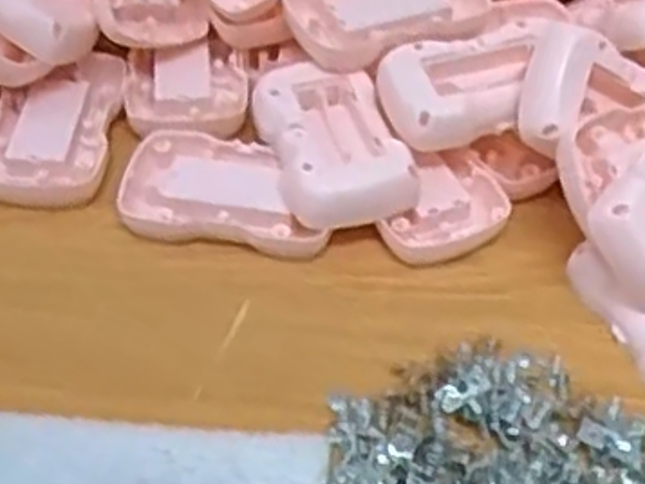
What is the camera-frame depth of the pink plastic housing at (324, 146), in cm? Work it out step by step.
Opposite edges: (299, 62), (363, 225)
Physical span across the line of sight: about 7.4 cm
Apparent span = sqrt((363 - 299)^2 + (225 - 62)^2) = 175 px
Focal length: about 1100 px
Distance from the camera = focal length * physical span / apparent span = 1100 * 7.4 / 175 = 46.5 cm
